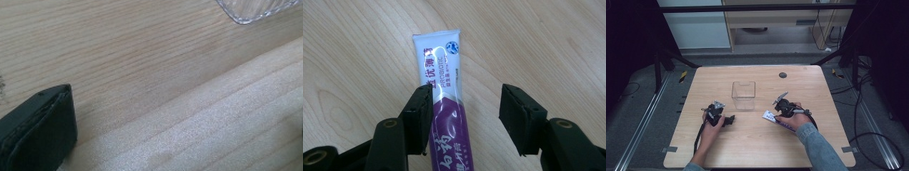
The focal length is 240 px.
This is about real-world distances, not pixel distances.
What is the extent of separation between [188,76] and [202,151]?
0.04 m

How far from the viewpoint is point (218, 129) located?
0.340 feet

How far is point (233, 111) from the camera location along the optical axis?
107 mm

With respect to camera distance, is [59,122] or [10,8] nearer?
[59,122]

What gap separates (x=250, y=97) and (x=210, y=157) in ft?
0.11

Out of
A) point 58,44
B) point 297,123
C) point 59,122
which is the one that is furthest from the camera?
point 58,44

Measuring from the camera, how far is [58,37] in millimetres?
126

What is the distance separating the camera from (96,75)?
0.12m

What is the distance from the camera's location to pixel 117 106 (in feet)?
0.36

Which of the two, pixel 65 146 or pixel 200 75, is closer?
pixel 65 146

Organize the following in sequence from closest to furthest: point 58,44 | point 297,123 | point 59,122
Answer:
1. point 59,122
2. point 297,123
3. point 58,44

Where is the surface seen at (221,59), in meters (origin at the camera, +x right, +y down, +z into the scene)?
(0.036, -0.013, 0.118)

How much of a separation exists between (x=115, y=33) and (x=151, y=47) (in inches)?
0.84

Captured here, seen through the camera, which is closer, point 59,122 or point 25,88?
point 59,122

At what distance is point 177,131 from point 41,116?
0.06m

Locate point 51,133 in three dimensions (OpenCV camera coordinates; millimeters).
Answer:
(-31, 15, 74)

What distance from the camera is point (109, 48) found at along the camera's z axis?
12.3 centimetres

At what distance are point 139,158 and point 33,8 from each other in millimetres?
102

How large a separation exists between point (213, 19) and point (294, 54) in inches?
1.81

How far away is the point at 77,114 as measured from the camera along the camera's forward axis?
109 mm

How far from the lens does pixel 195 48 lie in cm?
12.2

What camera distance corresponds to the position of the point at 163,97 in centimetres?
11.1

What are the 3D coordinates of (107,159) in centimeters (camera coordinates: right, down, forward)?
(-1.8, 3.1, 10.0)
